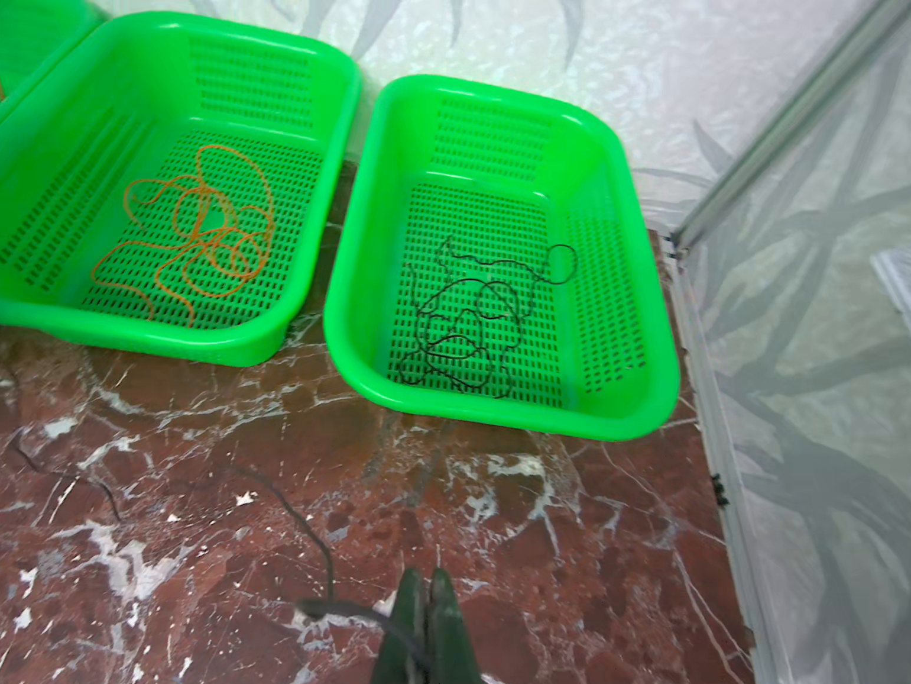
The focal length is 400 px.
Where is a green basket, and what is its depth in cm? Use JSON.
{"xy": [479, 326], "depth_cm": 40.6}
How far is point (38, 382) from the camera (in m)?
0.328
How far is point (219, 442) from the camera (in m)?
0.326
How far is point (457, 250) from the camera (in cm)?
45.1
